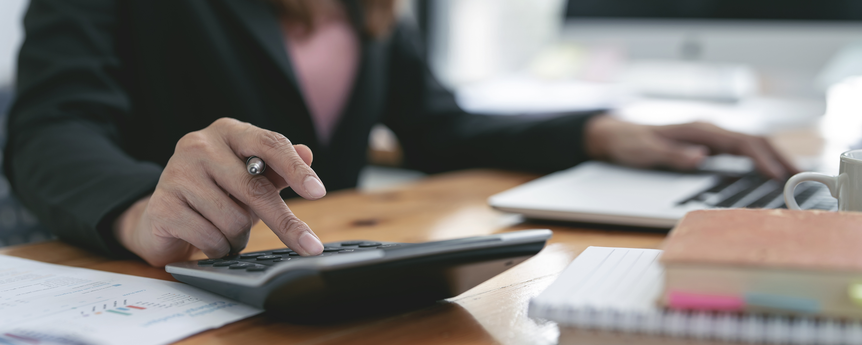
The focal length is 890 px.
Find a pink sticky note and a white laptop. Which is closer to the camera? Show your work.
Pink sticky note: pixel (704, 302), depth ≈ 42.6 cm
White laptop: pixel (646, 195), depth ≈ 80.6 cm
Compare the depths: 42.6 < 80.6
Answer: pink sticky note
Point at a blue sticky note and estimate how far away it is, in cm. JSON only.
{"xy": [783, 302], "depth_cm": 42.1}
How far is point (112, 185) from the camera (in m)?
0.668
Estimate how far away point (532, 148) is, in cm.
105.1
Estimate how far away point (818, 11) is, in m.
1.171
